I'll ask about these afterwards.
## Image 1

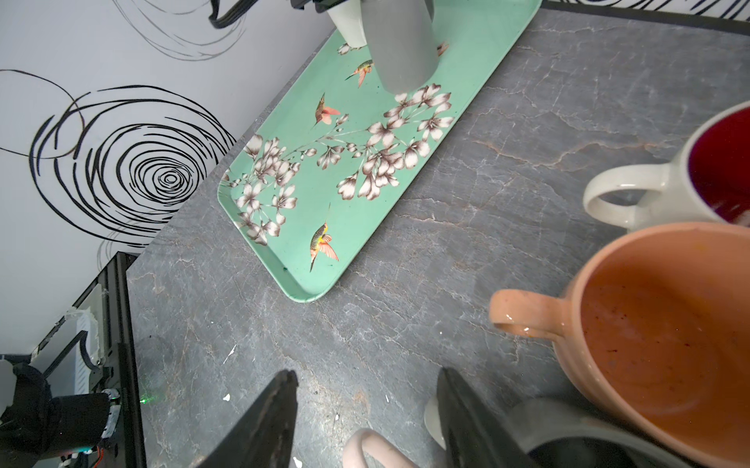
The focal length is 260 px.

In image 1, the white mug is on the right.
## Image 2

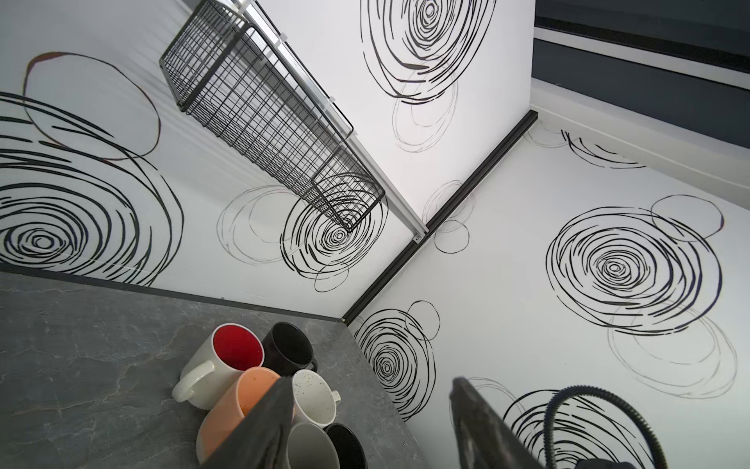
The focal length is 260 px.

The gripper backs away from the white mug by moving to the right.
